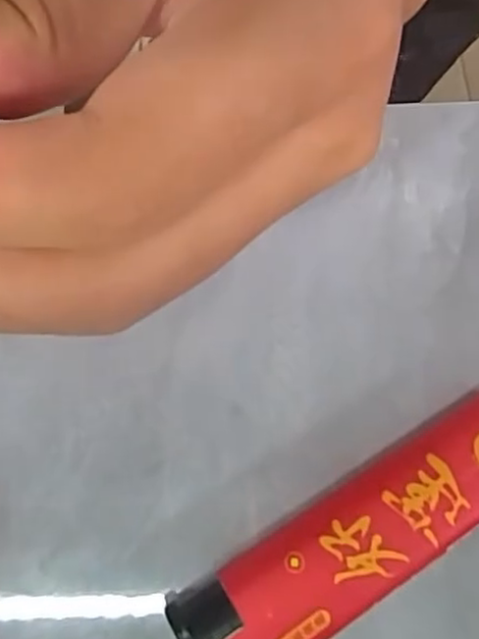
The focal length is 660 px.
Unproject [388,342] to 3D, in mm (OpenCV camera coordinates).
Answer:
(31, 4, 146)

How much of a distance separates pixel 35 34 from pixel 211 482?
0.09 metres

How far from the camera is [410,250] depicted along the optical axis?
0.15 m

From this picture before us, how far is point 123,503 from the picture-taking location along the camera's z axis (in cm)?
13.3

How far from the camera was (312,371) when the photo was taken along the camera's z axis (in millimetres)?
143

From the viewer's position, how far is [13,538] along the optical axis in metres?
0.13

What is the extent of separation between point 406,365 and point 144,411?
0.183ft

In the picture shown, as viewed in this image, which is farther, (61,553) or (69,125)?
(61,553)

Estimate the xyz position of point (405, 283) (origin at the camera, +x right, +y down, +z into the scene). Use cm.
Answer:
(3.6, -0.9, 14.9)

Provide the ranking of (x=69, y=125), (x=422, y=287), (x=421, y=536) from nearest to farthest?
(x=69, y=125), (x=421, y=536), (x=422, y=287)

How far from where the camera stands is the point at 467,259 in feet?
0.50

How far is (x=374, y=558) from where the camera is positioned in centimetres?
12.5

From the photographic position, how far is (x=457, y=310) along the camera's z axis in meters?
0.15

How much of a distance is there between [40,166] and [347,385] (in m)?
0.09

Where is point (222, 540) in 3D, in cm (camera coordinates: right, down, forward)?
(-0.4, 4.3, 13.4)

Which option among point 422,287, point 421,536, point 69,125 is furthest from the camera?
point 422,287

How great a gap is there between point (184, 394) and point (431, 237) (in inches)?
2.58

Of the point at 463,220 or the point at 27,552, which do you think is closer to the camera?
the point at 27,552

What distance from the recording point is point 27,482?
13.2 centimetres

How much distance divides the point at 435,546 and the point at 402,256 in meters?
0.06

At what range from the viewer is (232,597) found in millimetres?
122

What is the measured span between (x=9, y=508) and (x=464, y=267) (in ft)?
0.36

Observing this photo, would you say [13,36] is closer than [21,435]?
Yes
